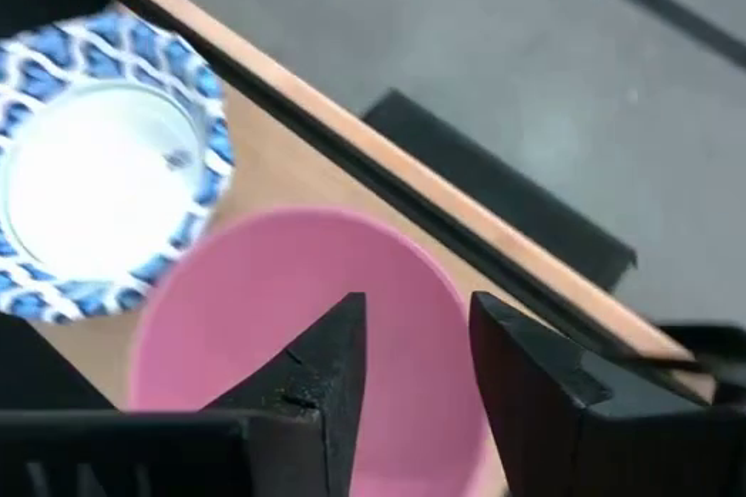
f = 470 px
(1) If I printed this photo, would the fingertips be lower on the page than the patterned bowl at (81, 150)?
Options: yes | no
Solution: yes
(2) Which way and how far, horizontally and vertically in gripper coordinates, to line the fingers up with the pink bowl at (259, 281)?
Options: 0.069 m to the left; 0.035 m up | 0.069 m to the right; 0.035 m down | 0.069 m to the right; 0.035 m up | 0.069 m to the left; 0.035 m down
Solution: 0.069 m to the left; 0.035 m down
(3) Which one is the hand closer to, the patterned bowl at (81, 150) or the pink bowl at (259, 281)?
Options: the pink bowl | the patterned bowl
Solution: the pink bowl
